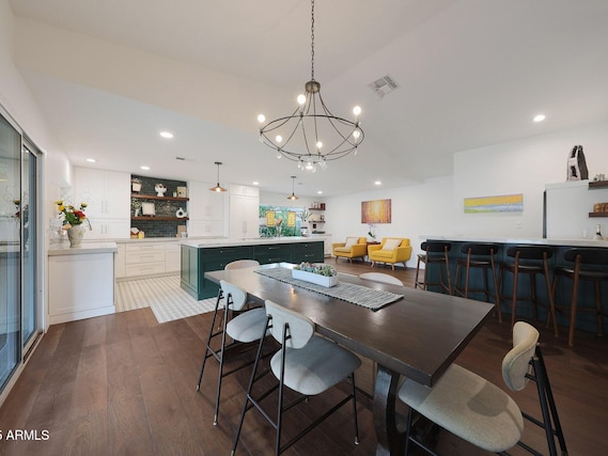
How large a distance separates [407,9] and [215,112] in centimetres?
235

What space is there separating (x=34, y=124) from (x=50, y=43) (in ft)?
2.74

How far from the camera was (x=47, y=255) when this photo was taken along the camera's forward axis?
2.91 m

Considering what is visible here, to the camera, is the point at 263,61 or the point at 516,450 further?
the point at 263,61

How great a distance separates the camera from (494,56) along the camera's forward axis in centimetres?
274

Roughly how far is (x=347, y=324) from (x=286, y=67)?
10.3ft

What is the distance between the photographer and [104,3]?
2.11 m

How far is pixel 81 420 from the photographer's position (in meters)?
1.58

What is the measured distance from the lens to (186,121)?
309 centimetres

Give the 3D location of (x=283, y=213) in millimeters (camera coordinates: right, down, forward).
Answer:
(-713, -546, 9098)

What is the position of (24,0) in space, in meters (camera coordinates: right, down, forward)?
(-2.24, -1.83, 2.06)

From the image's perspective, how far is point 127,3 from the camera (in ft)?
6.97

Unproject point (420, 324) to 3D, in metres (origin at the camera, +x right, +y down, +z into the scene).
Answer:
(0.59, 0.49, 1.20)

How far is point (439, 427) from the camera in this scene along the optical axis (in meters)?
1.42

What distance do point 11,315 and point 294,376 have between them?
2.53m

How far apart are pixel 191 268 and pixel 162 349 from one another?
1.94 meters

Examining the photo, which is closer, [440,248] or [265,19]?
[265,19]

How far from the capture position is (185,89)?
114 inches

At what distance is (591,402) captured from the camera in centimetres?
157

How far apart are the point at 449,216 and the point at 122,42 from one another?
22.9 ft

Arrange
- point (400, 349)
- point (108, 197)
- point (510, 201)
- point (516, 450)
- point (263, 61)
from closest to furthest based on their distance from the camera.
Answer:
1. point (400, 349)
2. point (516, 450)
3. point (263, 61)
4. point (510, 201)
5. point (108, 197)

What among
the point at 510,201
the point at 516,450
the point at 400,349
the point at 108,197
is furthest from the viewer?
the point at 108,197

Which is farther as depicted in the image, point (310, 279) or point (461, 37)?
point (461, 37)
